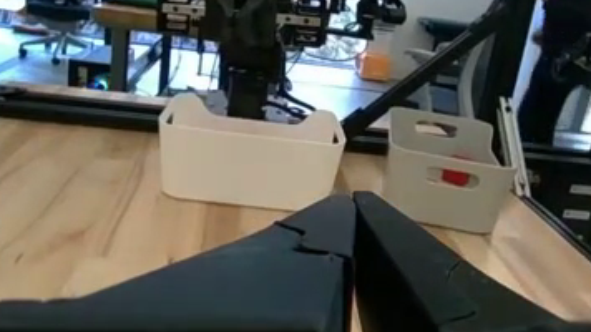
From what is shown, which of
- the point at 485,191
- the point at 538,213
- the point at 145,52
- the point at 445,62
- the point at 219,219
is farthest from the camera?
the point at 145,52

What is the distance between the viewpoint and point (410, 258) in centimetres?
7.6

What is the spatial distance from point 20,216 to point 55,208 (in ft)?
0.104

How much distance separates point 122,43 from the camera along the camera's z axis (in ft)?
6.480

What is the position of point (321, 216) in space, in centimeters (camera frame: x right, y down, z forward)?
(0.4, 0.8, 9.3)

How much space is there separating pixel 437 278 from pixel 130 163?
1.974 feet

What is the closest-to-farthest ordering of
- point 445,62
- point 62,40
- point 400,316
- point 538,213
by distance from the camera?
point 400,316 → point 538,213 → point 445,62 → point 62,40

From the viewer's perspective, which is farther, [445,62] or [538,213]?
[445,62]

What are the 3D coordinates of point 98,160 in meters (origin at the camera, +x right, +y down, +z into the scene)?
(-0.230, -0.008, 0.630)

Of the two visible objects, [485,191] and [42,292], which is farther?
[485,191]

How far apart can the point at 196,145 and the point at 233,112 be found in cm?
22.2

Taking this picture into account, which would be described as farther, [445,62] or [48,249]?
[445,62]

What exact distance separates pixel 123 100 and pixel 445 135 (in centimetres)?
49.9

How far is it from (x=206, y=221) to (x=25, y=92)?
1.394ft

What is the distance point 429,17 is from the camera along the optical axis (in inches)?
190.46

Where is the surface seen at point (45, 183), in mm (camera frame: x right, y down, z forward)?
(-257, 17, 557)

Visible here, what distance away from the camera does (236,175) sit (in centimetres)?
55.7

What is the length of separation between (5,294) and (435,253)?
390 millimetres

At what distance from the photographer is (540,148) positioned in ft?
2.801

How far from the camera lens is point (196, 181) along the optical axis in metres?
0.559

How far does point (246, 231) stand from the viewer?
0.522 metres

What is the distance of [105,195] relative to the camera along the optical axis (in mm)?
552

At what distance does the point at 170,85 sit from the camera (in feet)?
10.402
